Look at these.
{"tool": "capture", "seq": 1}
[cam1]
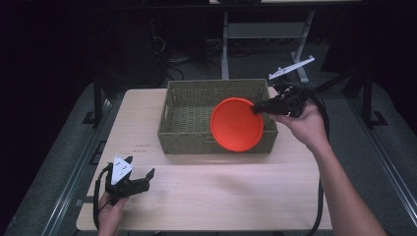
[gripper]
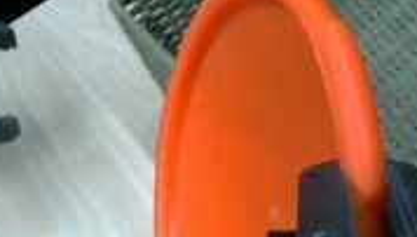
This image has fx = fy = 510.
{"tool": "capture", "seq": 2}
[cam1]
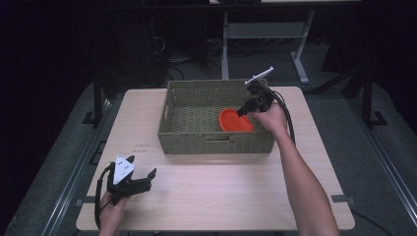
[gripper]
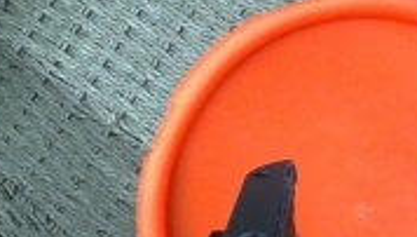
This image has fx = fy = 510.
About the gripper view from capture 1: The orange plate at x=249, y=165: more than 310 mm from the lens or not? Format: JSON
{"result": false}
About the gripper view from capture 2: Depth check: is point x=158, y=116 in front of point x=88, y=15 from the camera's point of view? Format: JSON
{"result": true}
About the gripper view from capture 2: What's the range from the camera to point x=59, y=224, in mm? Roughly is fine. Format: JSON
{"result_mm": 266}
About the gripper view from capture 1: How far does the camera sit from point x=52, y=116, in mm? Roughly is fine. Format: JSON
{"result_mm": 509}
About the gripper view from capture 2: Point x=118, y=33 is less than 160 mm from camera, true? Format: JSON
{"result": false}
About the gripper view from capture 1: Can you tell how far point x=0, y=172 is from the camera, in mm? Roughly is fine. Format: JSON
{"result_mm": 489}
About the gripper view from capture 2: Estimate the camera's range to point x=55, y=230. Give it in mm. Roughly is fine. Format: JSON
{"result_mm": 255}
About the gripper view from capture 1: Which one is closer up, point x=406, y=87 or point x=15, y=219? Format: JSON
{"result": "point x=406, y=87"}
